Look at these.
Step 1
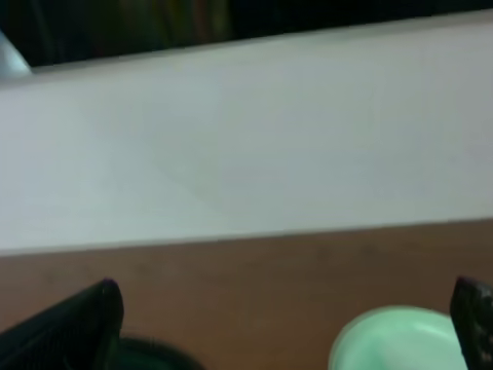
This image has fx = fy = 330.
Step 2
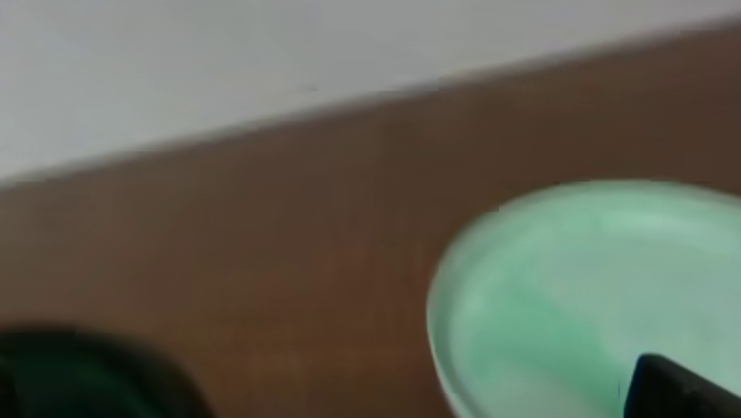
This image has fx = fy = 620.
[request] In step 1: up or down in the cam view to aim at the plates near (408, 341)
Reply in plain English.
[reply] Shift down, then it points at the plates near (408, 341).
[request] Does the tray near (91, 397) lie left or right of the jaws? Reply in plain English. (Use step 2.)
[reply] Confirmed: left.
